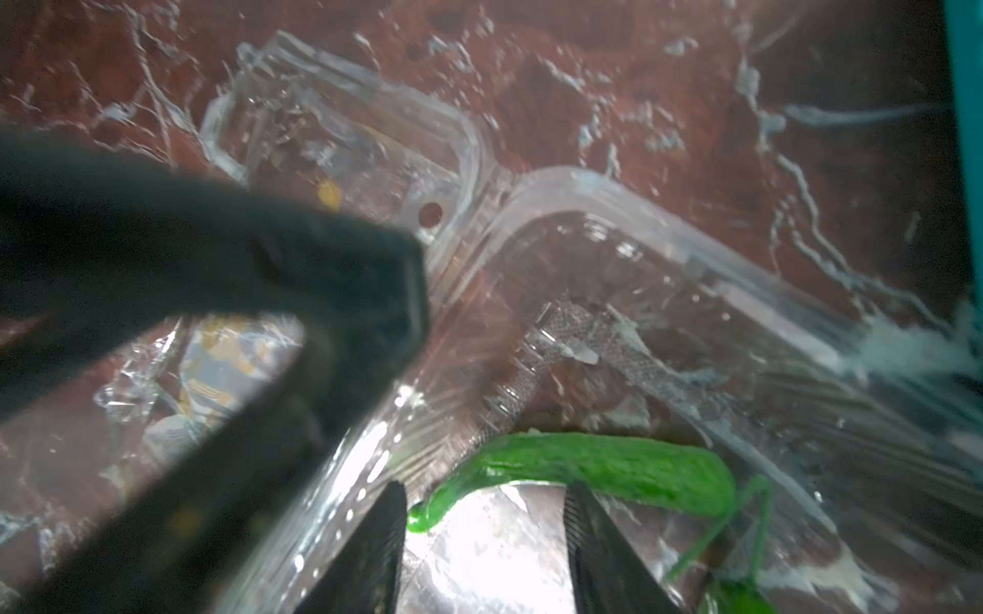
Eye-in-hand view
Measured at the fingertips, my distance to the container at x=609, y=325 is 2.6 inches.
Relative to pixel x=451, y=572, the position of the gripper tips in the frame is higher.
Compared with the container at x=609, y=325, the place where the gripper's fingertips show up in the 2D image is lower.
